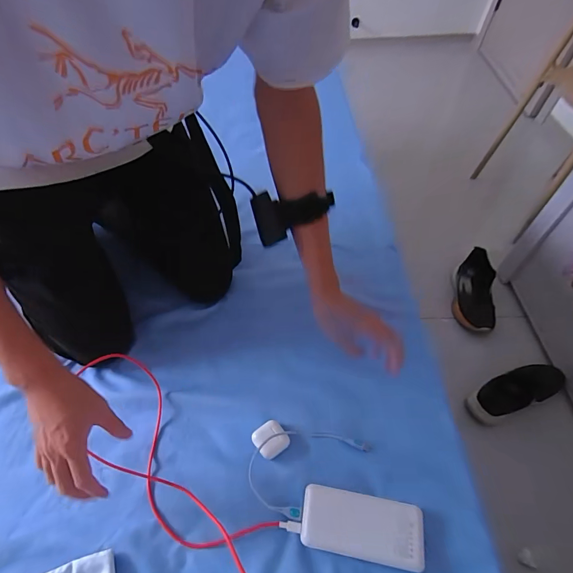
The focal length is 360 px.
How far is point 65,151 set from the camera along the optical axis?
0.325 meters

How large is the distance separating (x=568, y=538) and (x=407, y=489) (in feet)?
2.852

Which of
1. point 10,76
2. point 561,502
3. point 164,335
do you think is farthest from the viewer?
point 561,502

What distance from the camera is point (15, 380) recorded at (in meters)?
0.346

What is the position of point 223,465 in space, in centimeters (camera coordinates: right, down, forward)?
(-8.8, 24.4, 46.0)

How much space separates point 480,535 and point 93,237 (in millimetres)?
653

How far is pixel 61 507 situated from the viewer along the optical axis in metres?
0.416

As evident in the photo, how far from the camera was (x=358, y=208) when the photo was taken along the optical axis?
835mm

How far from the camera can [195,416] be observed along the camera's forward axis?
51.1 centimetres

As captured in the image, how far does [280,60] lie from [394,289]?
0.427 meters

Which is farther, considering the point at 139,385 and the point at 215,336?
the point at 215,336

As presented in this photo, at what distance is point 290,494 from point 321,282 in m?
0.281

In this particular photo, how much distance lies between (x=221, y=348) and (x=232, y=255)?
174mm

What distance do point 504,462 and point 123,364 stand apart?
3.966 feet

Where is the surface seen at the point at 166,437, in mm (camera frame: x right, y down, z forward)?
(-176, 219, 484)

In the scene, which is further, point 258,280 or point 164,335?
point 258,280

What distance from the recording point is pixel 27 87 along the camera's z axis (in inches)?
9.75

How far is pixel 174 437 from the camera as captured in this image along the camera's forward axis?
0.487 m

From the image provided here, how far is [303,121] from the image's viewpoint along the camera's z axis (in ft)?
1.517

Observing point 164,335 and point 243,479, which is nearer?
point 243,479

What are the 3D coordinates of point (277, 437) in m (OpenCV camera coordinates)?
(-0.016, 0.208, 0.479)

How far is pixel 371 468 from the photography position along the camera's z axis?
0.472 m

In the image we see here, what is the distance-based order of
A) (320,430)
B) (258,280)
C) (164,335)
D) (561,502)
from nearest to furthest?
1. (320,430)
2. (164,335)
3. (258,280)
4. (561,502)
